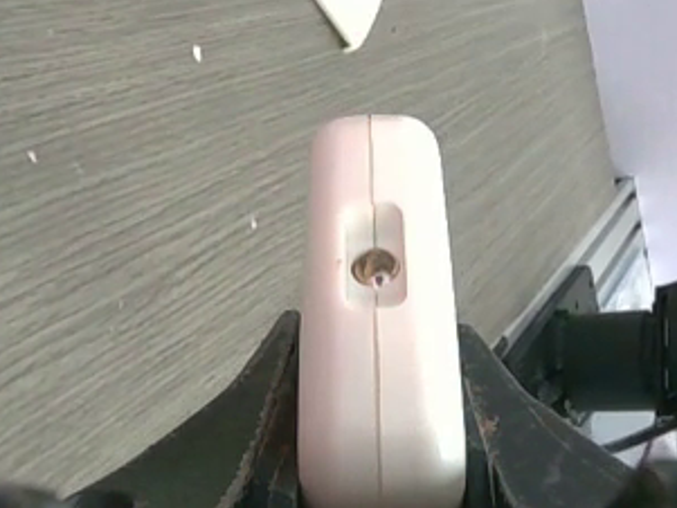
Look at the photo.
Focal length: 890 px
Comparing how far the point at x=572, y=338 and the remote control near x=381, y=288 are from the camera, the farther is the point at x=572, y=338.
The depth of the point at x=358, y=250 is 9.7 centimetres.
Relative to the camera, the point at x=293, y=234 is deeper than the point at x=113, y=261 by 7.8 centimetres.
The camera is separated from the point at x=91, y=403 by 24.9 centimetres.
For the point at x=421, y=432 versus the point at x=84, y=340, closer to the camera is the point at x=421, y=432.
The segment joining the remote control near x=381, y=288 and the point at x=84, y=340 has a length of 17.3 centimetres.
